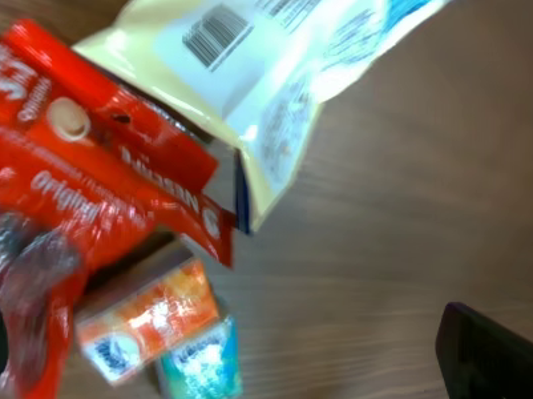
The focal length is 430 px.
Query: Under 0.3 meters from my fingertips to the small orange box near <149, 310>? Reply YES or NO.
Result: YES
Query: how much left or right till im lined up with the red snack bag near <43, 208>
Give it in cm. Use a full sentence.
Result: The left-right offset of the red snack bag near <43, 208> with respect to the end effector is 6.9 centimeters to the left.
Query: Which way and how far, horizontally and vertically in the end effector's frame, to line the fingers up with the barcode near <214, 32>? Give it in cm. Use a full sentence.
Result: To center the barcode near <214, 32> on the tool axis, the gripper moves 0.3 centimeters to the left and 4.7 centimeters up.
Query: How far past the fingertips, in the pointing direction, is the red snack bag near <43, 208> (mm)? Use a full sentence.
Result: The remaining forward travel before the fingers are even with the red snack bag near <43, 208> is 73 millimeters.
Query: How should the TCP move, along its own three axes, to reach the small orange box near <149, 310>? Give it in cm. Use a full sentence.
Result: In the end effector's own frame, reaching the small orange box near <149, 310> takes a move of 3.8 centimeters to the left, 9.1 centimeters down and 10.0 centimeters forward.
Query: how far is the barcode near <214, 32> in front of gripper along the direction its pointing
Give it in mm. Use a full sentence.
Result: The along-axis distance from the fingertips to the barcode near <214, 32> works out to 111 millimeters.
